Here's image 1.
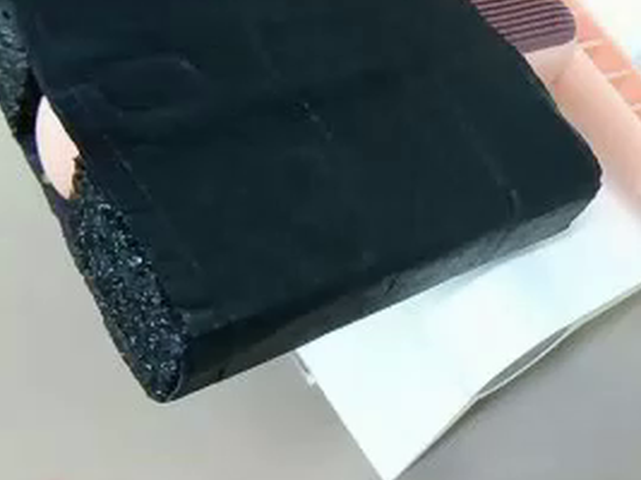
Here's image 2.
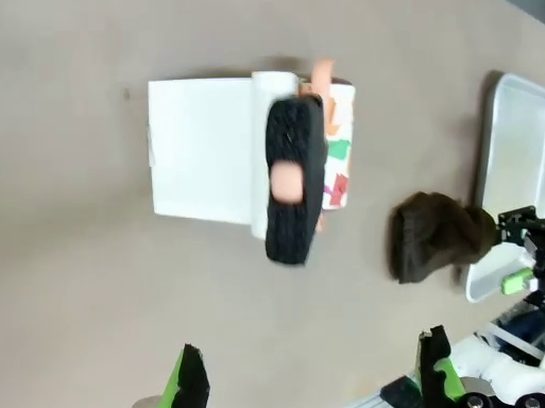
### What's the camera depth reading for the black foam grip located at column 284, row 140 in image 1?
12.5 cm

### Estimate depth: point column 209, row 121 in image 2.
25.9 cm

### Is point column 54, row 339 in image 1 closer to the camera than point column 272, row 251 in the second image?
No

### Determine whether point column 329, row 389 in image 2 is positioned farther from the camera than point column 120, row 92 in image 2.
Yes

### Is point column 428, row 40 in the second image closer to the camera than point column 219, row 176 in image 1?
No

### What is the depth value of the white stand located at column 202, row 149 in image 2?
26.6 cm

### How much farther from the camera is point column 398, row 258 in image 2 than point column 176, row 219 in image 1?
34.1 cm

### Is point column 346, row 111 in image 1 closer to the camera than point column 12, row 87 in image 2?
Yes

